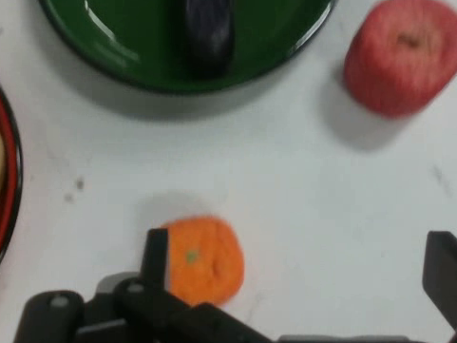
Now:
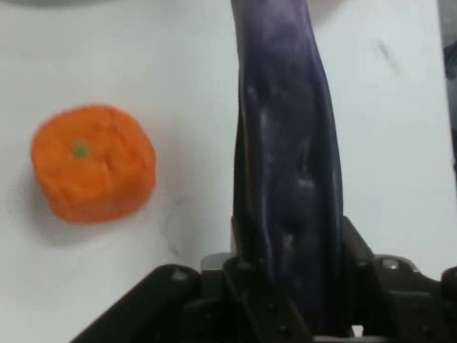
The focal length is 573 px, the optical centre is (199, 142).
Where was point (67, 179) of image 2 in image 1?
[181, 279]
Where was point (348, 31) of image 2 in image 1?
[407, 155]
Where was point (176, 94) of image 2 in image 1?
[260, 201]
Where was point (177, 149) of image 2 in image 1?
[260, 249]
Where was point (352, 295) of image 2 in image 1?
out of view
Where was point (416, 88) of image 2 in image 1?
out of view
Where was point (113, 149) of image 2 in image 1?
[218, 256]
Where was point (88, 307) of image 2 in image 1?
out of view
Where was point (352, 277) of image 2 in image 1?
out of view
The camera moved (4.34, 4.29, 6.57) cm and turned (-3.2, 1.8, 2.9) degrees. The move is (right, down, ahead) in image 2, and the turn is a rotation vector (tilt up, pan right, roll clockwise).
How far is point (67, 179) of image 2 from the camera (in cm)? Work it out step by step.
Match in image 1: (181, 279)
Lens distortion: small
Corrected for the turn = (181, 279) rotated by (3.2, -1.8, -2.9) degrees = (169, 247)
Disparity in x = 169 − 67 = 102 px
Pixels from centre = 169 − 199 = -30 px
Depth = (focal length × move right − pixels from centre × move ahead) / disparity = (573 × 4.34 − (-30) × 6.57) / 102 = (2486.82 − (-197.1)) / 102 = 2683.92 / 102 = 26.3 cm
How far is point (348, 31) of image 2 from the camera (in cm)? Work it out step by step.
Match in image 1: (407, 155)
Lens distortion: small
Corrected for the turn = (407, 155) rotated by (3.2, -1.8, -2.9) degrees = (387, 113)
Disparity in y = 113 − 31 = 82 px
Pixels from centre = 113 − 142 = -29 px
Depth = (focal length × move down − pixels from centre × move ahead) / disparity = (573 × 4.29 − (-29) × 6.57) / 82 = (2458.17 − (-190.53)) / 82 = 2648.7 / 82 = 32.3 cm
